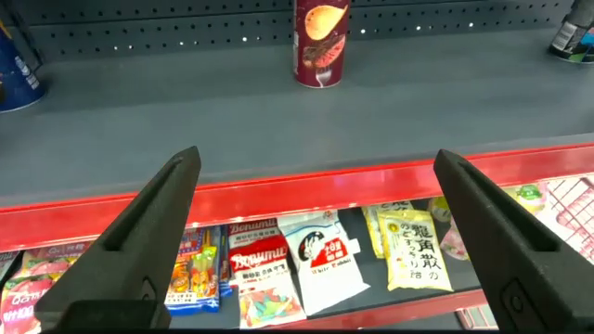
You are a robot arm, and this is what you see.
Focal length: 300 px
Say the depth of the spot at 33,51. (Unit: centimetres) 45.6
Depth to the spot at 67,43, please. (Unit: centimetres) 45.6
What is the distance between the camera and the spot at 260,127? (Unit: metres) 0.335
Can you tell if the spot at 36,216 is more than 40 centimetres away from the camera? nope
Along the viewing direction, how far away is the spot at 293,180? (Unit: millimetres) 277
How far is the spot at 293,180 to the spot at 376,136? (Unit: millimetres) 105
